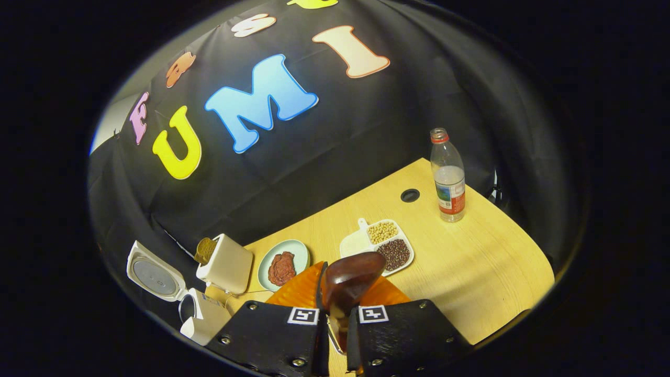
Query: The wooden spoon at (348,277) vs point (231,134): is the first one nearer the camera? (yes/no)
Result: yes
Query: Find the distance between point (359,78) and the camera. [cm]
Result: 40.8
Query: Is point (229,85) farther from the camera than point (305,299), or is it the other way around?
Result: point (229,85)
